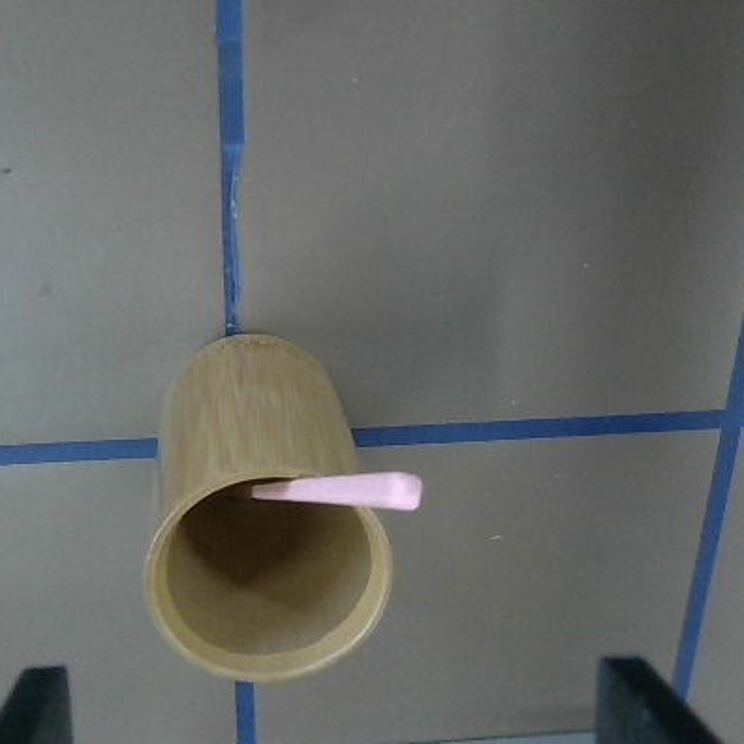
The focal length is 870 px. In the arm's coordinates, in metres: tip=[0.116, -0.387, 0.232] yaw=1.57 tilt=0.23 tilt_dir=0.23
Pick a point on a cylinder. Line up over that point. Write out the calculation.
Cylinder: pixel (265, 590)
Spot straight below the gripper: (266, 352)
Offset right in the image ~ -0.004 m
Offset up in the image ~ -0.078 m
Image right, in the arm's axes = (cos(yaw), sin(yaw)) = (cos(1.57), sin(1.57)) = (0.001, 1.000)
Image up, in the arm's axes = (-sin(yaw), cos(yaw)) = (-1.000, 0.001)
Move = offset right * image right + offset up * image up = -0.004 * (0.001, 1.000) + (-0.078) * (-1.000, 0.001) = (0.078, -0.004) m
Goal = tip + move = (0.116, -0.387) + (0.078, -0.004) = (0.194, -0.391) m
Length of the move = sqrt(0.078**2 + (-0.004)**2) = 0.078 m
Already lined up (within 0.02 m)? 0.078 >= 0.02, so no
